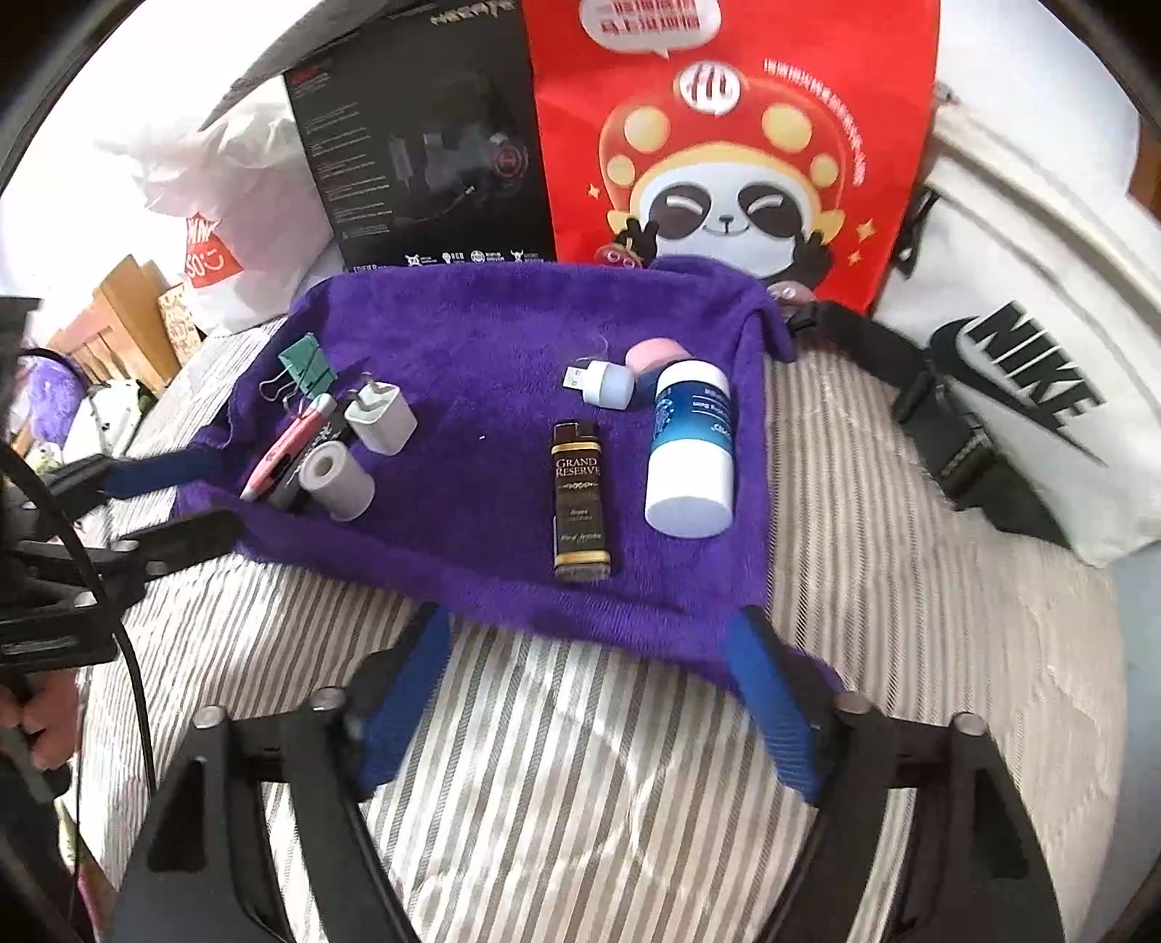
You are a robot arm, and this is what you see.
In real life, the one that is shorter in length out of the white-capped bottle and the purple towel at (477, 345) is the white-capped bottle.
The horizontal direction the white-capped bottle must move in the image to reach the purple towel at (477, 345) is left.
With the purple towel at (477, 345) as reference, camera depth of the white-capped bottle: closer.
